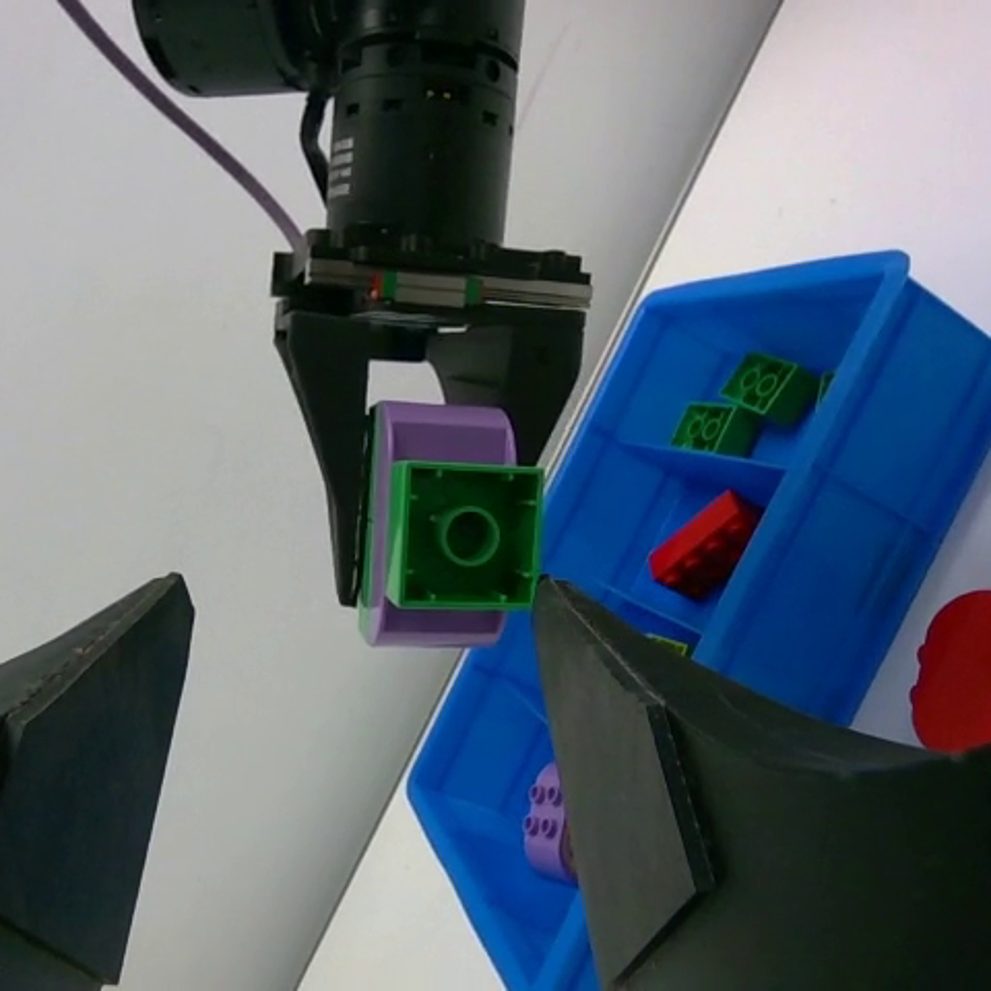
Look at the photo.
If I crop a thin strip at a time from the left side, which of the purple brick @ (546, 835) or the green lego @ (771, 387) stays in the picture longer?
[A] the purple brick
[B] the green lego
[B] the green lego
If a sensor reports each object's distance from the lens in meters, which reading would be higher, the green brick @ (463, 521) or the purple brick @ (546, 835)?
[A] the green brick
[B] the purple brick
[B] the purple brick
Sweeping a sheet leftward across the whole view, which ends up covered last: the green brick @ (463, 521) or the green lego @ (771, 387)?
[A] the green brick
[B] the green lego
[A] the green brick
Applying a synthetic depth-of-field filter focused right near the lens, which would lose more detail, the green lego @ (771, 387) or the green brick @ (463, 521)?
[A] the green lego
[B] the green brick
[A] the green lego
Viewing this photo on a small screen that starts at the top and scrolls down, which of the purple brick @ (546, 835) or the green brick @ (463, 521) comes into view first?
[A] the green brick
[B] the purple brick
[A] the green brick
